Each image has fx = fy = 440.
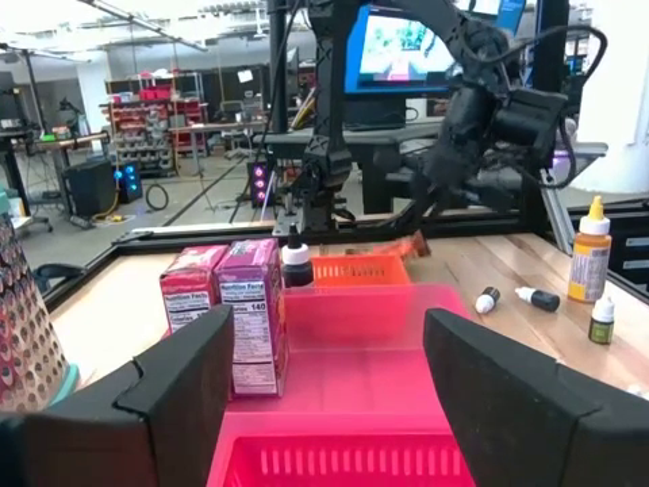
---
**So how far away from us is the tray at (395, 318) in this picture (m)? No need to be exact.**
0.5 metres

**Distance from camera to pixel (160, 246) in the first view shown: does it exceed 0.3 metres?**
Yes

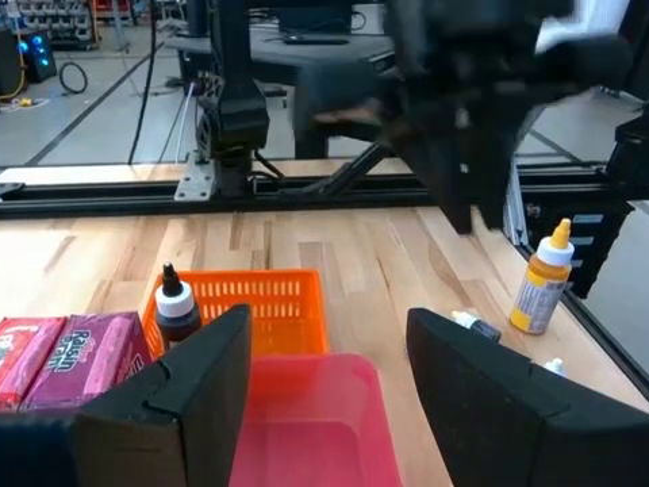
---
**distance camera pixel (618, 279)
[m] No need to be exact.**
1.9 metres

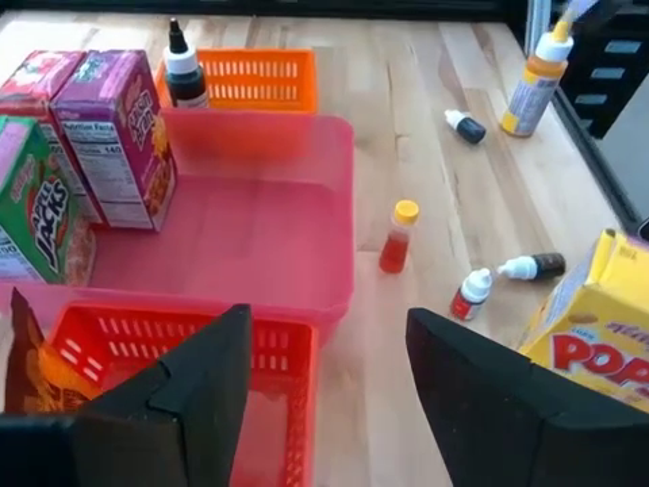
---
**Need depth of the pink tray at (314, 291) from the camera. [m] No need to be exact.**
0.3 metres

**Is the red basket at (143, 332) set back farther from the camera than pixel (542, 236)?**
No

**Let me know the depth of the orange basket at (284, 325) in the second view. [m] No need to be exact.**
0.4 metres

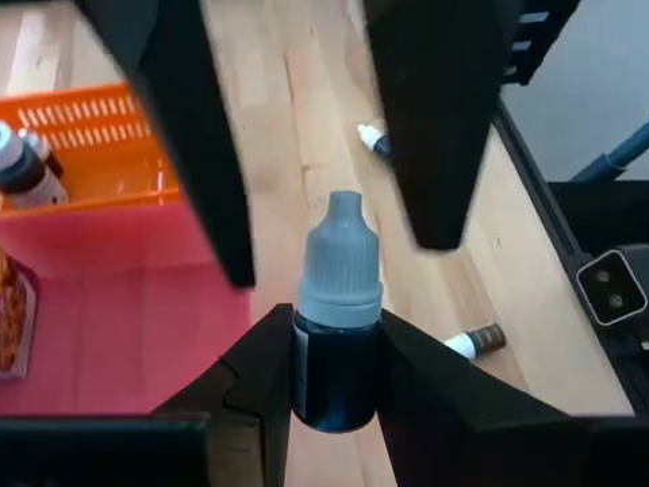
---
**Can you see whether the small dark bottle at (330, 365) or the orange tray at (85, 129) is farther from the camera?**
The orange tray

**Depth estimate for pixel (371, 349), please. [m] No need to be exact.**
0.1 metres

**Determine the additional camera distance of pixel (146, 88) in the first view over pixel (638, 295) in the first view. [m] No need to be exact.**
3.6 metres

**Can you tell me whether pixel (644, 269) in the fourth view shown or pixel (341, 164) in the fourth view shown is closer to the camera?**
Pixel (644, 269) in the fourth view shown

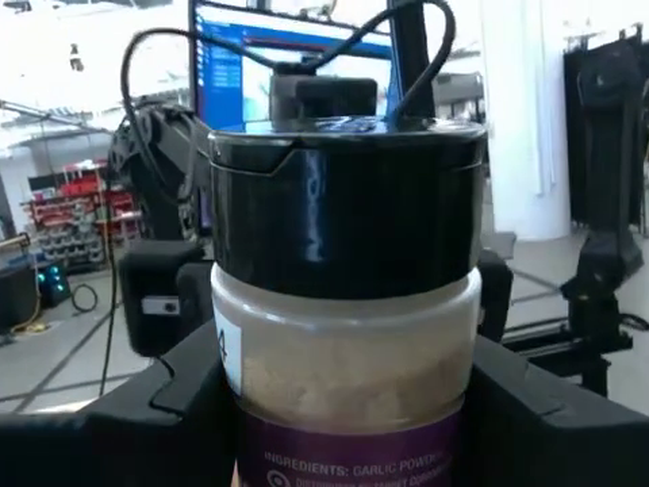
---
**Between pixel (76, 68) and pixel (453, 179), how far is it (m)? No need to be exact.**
5.2 metres

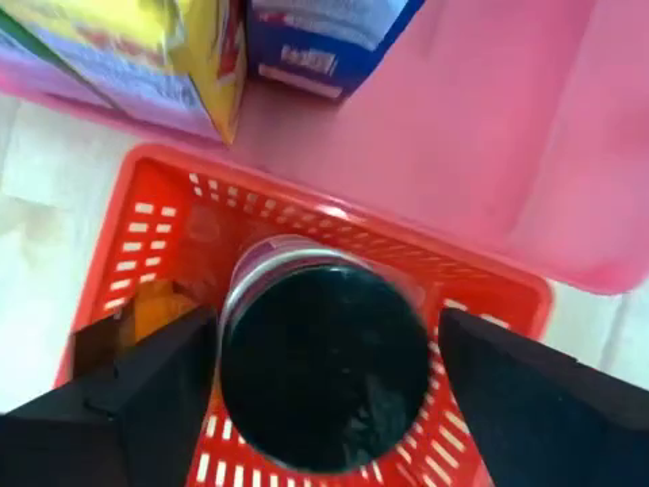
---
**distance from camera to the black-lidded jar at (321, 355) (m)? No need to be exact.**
0.1 metres

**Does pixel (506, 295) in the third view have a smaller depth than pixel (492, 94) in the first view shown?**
Yes

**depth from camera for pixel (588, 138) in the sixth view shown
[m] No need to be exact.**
0.2 metres

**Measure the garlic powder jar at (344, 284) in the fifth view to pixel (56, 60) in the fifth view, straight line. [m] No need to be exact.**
5.2 metres

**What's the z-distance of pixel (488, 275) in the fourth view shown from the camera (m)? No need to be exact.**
0.3 metres

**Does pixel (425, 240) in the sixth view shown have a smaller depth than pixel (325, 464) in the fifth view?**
No

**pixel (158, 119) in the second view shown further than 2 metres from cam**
Yes

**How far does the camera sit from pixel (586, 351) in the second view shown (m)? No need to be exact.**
0.4 metres

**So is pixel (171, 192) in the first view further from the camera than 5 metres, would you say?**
No

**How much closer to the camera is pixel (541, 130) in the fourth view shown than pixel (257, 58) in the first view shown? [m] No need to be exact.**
2.8 metres

